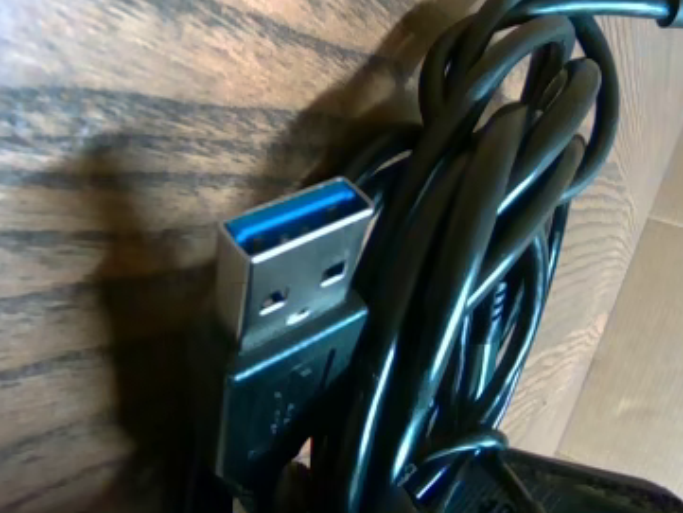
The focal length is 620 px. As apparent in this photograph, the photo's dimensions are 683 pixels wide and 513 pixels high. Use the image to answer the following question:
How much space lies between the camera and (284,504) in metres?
0.076

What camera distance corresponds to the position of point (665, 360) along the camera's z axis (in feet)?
2.864

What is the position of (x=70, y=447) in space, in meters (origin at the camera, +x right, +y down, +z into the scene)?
(-0.028, 0.020, 0.062)

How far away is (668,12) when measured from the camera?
133 mm

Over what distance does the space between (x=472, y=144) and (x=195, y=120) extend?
4.3 centimetres

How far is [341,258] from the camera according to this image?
0.216ft

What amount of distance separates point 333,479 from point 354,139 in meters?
0.047

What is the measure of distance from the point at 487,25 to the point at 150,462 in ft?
0.268

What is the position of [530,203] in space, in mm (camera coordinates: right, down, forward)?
(28, -8, 93)

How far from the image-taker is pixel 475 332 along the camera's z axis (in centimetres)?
11.4

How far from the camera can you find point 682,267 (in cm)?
86.6

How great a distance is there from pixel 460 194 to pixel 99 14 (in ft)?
0.165

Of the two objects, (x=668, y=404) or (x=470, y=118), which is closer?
(x=470, y=118)

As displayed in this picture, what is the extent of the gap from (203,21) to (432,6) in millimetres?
50

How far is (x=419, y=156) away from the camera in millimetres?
88

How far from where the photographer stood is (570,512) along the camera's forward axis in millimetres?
163

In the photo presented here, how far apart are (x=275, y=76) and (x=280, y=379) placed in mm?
34

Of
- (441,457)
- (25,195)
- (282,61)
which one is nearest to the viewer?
(25,195)

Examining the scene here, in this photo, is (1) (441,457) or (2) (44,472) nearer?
(2) (44,472)

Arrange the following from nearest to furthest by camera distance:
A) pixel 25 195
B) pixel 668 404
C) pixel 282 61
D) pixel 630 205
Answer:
pixel 25 195 → pixel 282 61 → pixel 630 205 → pixel 668 404

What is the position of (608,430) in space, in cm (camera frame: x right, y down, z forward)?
(40.0, 26.2, 90.8)

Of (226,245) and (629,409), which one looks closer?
(226,245)

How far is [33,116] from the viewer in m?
0.048
